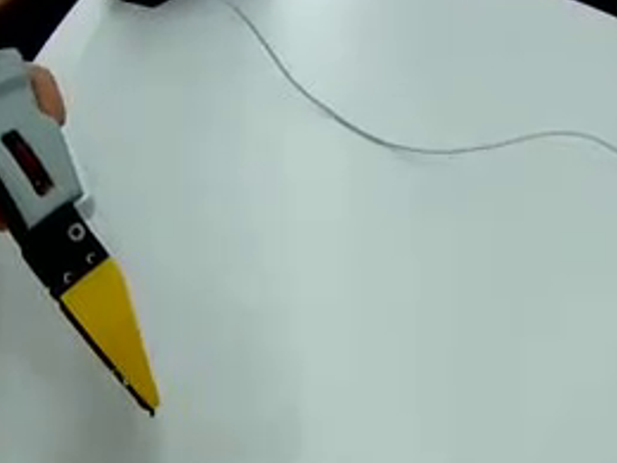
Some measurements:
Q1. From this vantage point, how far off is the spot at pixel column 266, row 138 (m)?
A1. About 0.309m from the camera.

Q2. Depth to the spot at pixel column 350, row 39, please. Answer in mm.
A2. Its depth is about 400mm.

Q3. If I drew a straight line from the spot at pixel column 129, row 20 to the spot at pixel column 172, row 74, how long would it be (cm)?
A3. About 10.8cm.

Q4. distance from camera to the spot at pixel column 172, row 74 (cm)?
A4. Approximately 34.4cm.

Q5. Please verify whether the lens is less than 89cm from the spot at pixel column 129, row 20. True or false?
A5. true

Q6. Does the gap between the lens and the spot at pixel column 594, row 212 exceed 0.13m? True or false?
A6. true

